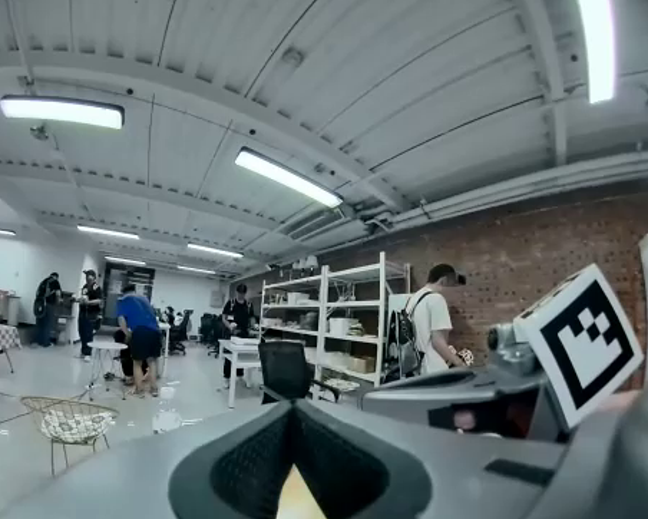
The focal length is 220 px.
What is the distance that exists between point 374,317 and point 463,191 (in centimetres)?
215.0

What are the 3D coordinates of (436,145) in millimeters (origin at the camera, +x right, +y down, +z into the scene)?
(1172, -1187, 2096)

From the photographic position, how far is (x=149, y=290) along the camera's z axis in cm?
433.5

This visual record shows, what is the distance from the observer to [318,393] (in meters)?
2.689

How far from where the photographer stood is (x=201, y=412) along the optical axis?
1.859 metres

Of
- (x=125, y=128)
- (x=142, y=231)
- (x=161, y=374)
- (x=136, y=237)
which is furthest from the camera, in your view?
(x=142, y=231)

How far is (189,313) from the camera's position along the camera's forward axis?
189.92 inches

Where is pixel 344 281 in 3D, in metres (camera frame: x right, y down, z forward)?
(0.334, 0.349, 3.453)

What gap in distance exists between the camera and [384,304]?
242.3cm

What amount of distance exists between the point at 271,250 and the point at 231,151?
3.142 meters

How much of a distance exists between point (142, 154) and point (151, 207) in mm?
1462

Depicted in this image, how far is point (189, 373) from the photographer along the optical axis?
3124 millimetres

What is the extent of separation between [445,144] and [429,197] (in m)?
1.010

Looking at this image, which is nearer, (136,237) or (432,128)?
(432,128)

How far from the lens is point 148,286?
432.0 centimetres

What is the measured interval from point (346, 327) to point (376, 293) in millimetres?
789

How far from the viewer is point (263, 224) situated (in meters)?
3.749

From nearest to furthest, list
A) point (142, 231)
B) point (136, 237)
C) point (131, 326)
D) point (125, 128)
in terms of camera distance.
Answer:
1. point (125, 128)
2. point (131, 326)
3. point (136, 237)
4. point (142, 231)

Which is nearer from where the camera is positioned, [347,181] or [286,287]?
[347,181]

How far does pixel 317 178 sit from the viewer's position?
2.741 m

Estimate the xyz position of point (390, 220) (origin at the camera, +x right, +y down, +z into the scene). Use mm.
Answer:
(894, -536, 2936)

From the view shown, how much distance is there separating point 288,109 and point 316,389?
10.946 ft

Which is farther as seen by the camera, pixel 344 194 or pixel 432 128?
pixel 344 194
